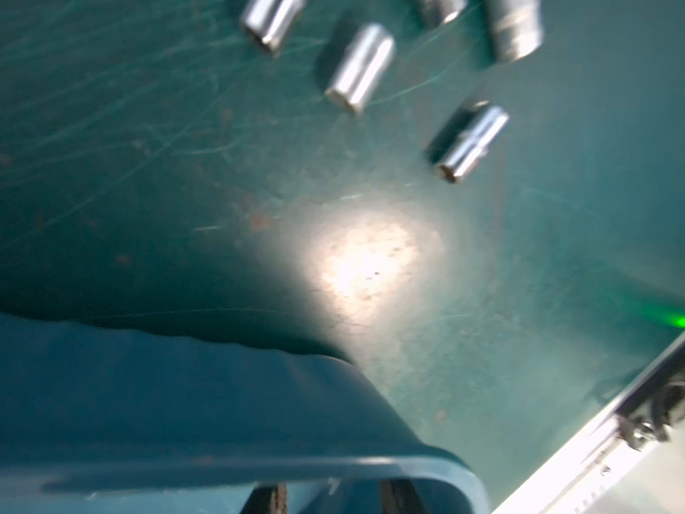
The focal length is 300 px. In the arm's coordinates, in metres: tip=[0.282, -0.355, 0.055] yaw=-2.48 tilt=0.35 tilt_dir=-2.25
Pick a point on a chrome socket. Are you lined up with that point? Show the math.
Chrome socket: at (271, 11)
Spot straight below the gripper: (303, 360)
Offset right in the picture ≈ -0.005 m
Offset up in the picture ≈ 0.114 m
Picture right, in the arm's axes = (cos(yaw), sin(yaw)) = (cos(-2.48), sin(-2.48)) = (-0.789, -0.614)
Picture up, in the arm's axes = (-sin(yaw), cos(yaw)) = (0.614, -0.789)
Move = offset right * picture right + offset up * picture up = -0.005 * (-0.789, -0.614) + 0.114 * (0.614, -0.789) = (0.074, -0.087) m
New position = tip + move = (0.282, -0.355) + (0.074, -0.087) = (0.356, -0.442) m
Length of the move = sqrt(0.074^2 + (-0.087)^2) = 0.114 m
Lined up (within 0.02 m)? 0.114 >= 0.02, so no
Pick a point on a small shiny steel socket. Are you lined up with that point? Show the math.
Small shiny steel socket: at (370, 53)
Spot straight below the gripper: (303, 360)
Offset right in the picture ≈ 0.025 m
Offset up in the picture ≈ 0.107 m
Picture right, in the arm's axes = (cos(yaw), sin(yaw)) = (cos(-2.48), sin(-2.48)) = (-0.789, -0.614)
Picture up, in the arm's axes = (-sin(yaw), cos(yaw)) = (0.614, -0.789)
Move = offset right * picture right + offset up * picture up = 0.025 * (-0.789, -0.614) + 0.107 * (0.614, -0.789) = (0.046, -0.100) m
New position = tip + move = (0.282, -0.355) + (0.046, -0.100) = (0.328, -0.455) m
Length of the move = sqrt(0.046^2 + (-0.100)^2) = 0.110 m
Lined up (within 0.02 m)? 0.110 >= 0.02, so no
